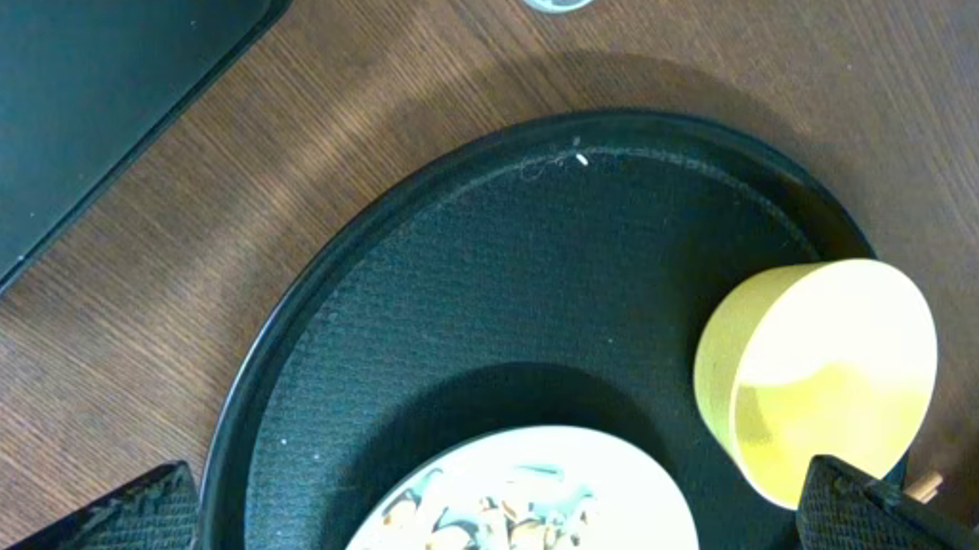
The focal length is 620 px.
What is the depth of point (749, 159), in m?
0.290
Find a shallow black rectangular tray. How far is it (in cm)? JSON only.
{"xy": [69, 27], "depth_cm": 20.7}
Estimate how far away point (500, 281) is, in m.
0.274
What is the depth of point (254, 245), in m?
0.241
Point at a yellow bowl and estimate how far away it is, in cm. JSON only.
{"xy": [815, 359], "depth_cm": 32.5}
